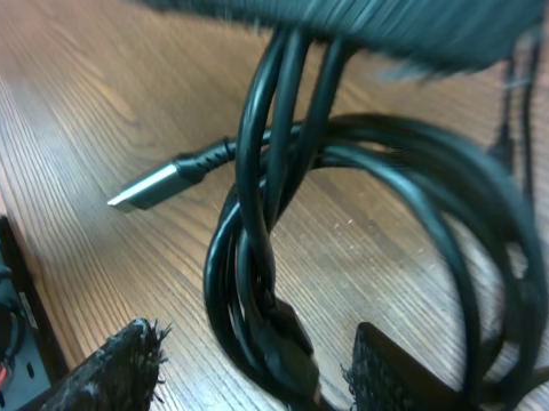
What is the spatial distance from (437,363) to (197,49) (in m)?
0.365

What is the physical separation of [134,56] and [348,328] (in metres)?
0.382

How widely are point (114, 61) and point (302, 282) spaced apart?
358 mm

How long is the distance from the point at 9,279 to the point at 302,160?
0.406 m

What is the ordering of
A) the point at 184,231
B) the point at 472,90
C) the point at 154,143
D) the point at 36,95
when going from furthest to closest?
the point at 36,95, the point at 154,143, the point at 184,231, the point at 472,90

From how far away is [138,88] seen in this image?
0.415 m

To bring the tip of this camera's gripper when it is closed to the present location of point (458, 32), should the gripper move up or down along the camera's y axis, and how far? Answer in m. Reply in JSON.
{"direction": "up", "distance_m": 0.059}

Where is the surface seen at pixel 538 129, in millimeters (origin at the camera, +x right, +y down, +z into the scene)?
(180, -52, 259)

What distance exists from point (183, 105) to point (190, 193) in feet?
0.327

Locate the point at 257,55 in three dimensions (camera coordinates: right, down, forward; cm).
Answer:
(-1.7, -14.9, 36.4)

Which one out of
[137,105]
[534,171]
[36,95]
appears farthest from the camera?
[36,95]

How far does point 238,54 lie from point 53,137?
260 millimetres

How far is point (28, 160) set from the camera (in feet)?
1.493

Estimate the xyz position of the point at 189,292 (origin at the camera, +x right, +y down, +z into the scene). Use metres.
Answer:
(-0.074, 0.076, 0.321)

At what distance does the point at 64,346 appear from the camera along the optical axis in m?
0.355

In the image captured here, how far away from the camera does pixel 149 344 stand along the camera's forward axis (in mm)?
84

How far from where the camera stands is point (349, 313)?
0.269 m

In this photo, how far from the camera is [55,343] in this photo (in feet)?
1.178

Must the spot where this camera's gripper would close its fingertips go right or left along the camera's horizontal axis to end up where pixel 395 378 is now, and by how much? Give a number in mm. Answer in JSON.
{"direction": "right", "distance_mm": 26}

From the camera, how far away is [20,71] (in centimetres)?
51.9

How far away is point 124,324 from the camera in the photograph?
0.336 m

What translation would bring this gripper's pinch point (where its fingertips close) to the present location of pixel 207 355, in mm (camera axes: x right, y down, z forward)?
(-50, 88, 204)

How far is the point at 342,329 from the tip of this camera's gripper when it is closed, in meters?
0.189

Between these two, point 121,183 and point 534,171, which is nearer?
point 534,171

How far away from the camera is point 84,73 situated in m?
0.461

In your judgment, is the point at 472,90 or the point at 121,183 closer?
the point at 472,90
